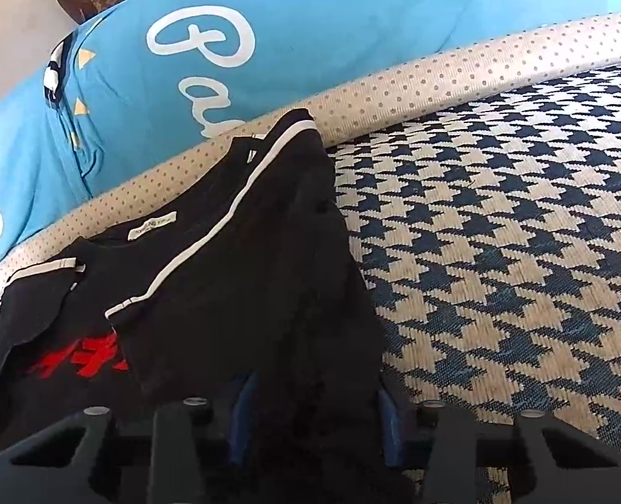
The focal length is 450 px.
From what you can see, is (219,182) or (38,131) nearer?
(219,182)

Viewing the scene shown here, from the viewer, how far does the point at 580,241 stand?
166mm

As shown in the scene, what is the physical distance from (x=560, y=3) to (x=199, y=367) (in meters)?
0.341

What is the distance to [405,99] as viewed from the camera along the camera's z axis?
29.2 cm

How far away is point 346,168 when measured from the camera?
0.925ft

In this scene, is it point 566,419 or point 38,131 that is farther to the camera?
point 38,131

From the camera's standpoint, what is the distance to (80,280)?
30.7 cm

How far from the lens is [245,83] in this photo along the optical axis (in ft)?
1.069

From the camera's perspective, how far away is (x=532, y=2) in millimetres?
267

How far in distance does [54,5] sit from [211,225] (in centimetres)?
149.0

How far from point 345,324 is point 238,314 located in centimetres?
5.8

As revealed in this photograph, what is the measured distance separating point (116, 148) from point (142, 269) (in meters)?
0.141

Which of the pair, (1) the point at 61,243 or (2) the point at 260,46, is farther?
(1) the point at 61,243

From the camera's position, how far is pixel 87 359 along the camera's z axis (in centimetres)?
24.2

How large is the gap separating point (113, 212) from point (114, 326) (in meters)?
0.149

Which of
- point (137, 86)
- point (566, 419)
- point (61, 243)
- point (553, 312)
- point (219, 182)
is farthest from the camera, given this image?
point (61, 243)

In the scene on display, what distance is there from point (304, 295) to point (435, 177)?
0.341 ft

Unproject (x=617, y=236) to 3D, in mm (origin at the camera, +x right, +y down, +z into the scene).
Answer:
(129, -8, 158)

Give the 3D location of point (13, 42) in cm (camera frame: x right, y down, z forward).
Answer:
(-90.4, -65.7, 105.7)

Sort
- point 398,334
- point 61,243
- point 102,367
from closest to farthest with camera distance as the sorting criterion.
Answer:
point 398,334, point 102,367, point 61,243

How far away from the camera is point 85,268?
0.316 meters

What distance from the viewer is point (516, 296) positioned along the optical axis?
163 millimetres

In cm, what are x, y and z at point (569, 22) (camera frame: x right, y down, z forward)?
(18.9, -17.2, 26.2)
